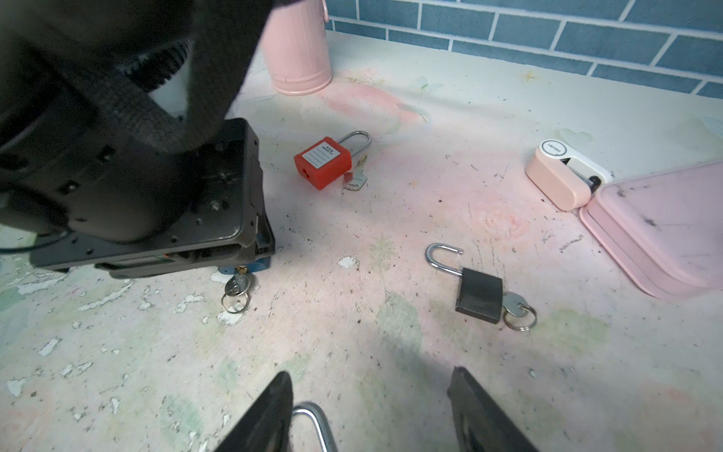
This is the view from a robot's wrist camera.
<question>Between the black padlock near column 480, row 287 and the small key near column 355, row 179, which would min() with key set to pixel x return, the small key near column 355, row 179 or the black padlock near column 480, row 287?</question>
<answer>the small key</answer>
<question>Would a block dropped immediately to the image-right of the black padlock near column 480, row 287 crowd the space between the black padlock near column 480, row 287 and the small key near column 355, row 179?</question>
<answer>no</answer>
